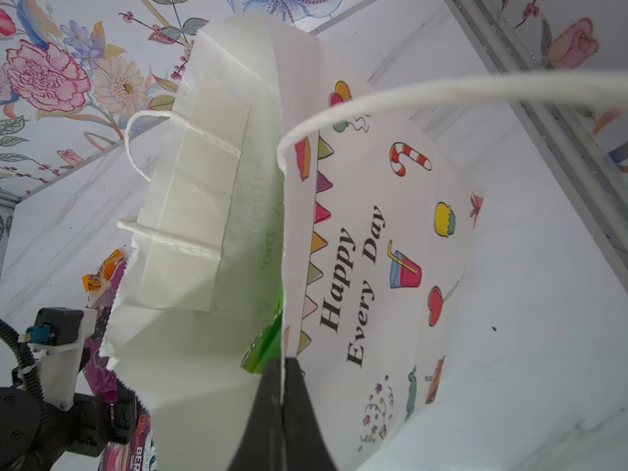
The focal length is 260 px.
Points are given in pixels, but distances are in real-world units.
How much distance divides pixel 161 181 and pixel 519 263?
356 mm

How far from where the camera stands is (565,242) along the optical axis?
30.8cm

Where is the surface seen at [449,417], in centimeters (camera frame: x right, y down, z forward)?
(13.5, 17.3, 29.9)

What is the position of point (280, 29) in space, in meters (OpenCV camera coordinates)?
(-0.016, -0.090, 0.118)

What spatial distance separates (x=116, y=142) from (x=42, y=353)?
54.8cm

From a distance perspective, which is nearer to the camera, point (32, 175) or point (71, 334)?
point (71, 334)

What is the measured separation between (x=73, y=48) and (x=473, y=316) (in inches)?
28.89

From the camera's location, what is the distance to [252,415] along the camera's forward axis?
0.070m

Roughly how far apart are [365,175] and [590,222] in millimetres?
290

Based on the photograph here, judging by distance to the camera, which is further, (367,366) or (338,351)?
(367,366)

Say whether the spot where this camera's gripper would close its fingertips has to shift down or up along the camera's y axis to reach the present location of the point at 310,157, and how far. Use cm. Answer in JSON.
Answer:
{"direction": "up", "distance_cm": 8.0}

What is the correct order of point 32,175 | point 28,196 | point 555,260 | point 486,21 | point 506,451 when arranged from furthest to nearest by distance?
1. point 28,196
2. point 32,175
3. point 486,21
4. point 555,260
5. point 506,451

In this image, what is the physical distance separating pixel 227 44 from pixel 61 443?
364mm

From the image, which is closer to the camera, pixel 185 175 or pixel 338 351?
pixel 338 351

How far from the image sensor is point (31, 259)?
559 millimetres

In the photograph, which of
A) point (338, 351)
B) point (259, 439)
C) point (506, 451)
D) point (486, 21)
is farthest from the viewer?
point (486, 21)

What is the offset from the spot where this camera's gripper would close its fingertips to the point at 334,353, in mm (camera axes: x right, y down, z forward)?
(23, 6, 34)

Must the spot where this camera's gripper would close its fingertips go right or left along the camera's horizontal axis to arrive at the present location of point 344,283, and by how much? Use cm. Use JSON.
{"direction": "right", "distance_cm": 2.9}

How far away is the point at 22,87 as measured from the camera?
43.3 centimetres

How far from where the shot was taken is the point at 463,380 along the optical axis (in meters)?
0.303

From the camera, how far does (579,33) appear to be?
0.338 m

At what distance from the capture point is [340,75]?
0.159 m

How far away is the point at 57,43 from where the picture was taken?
394mm

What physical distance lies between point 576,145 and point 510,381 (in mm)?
274

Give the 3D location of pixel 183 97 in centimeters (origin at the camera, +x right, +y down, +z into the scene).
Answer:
(-8.4, -8.3, 15.5)

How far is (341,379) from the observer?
134 mm

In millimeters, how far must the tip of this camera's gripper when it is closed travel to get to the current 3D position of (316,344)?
27
